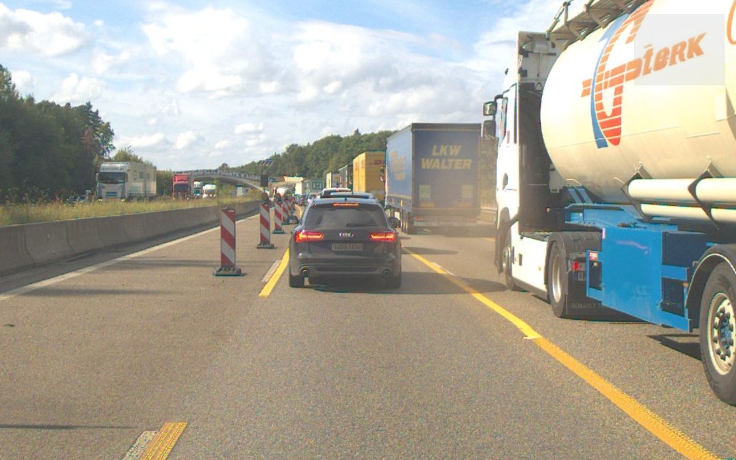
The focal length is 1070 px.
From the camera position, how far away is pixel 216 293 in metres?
16.4

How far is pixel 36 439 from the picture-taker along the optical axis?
6692 millimetres

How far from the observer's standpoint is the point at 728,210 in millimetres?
8702

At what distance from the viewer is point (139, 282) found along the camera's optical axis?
17.9 metres

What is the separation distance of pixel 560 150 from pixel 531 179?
2380mm

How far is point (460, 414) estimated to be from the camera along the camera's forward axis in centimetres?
760

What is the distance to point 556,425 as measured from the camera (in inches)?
286

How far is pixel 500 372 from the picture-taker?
371 inches

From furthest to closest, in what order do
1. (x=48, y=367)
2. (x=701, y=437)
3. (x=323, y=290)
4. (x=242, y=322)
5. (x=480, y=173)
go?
(x=480, y=173) → (x=323, y=290) → (x=242, y=322) → (x=48, y=367) → (x=701, y=437)

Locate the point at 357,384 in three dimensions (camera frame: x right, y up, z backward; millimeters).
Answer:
(-90, -1185, -8630)

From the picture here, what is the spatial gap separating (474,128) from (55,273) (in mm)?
22059

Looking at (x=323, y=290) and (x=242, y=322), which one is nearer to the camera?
(x=242, y=322)

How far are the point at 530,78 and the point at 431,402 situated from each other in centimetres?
946

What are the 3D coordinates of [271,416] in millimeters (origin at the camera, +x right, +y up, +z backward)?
(-666, -1227, -7425)

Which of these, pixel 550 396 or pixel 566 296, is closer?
pixel 550 396

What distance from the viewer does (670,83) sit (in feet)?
30.6

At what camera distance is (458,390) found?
335 inches

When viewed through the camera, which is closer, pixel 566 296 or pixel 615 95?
pixel 615 95

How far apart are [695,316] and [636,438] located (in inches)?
110

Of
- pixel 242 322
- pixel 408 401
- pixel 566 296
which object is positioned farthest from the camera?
pixel 566 296

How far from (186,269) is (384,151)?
45.6m

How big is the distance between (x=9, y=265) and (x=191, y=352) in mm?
10767

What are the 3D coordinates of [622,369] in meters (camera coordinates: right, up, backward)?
(2.26, -1.18, -9.59)
